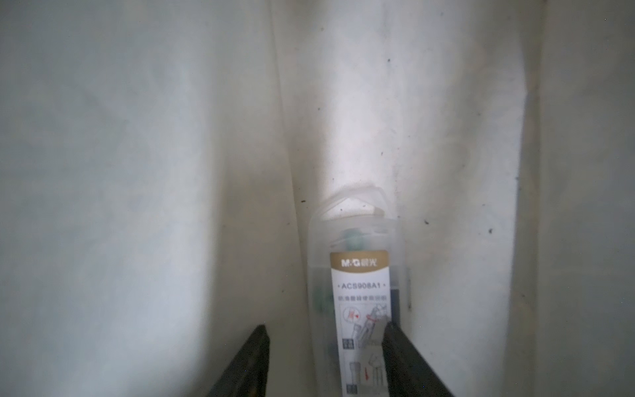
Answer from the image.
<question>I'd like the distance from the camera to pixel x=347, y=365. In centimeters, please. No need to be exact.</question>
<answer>About 9 centimeters</answer>
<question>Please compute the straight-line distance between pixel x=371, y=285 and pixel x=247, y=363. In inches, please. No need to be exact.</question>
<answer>About 2 inches</answer>
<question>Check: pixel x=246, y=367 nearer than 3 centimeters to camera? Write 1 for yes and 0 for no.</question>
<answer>0</answer>
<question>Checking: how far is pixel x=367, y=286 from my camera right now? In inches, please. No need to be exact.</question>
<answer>About 4 inches</answer>
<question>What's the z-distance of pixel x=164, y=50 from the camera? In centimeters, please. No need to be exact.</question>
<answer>About 6 centimeters</answer>
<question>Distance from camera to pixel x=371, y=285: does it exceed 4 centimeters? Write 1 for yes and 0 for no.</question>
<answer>1</answer>
